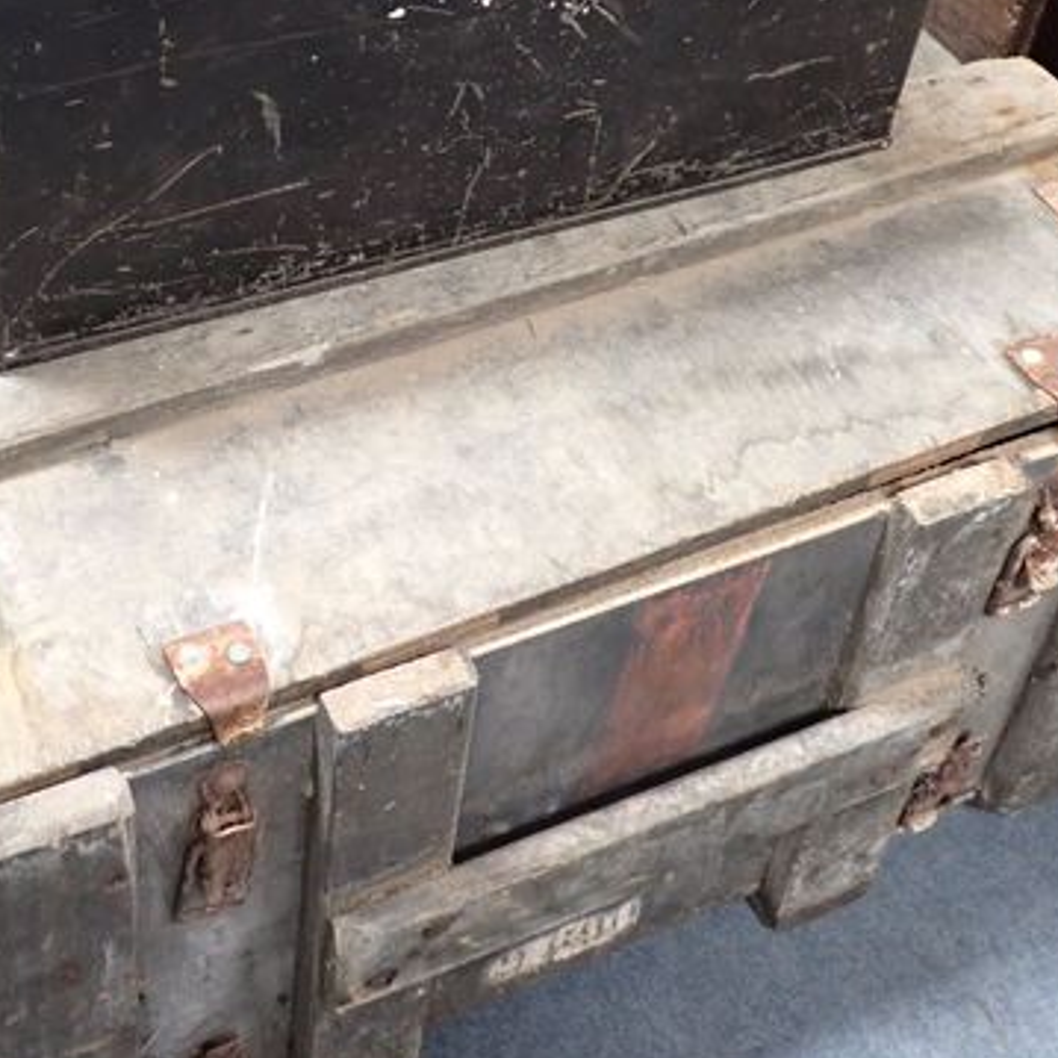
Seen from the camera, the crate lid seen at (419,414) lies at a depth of 1.62 m.
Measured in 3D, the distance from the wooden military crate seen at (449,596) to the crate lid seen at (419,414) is 0.12 m.
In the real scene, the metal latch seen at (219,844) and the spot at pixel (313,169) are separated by 0.34 m, point to point.
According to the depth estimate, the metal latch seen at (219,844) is 1.53 m from the camera.
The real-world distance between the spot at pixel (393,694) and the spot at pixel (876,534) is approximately 0.29 m.
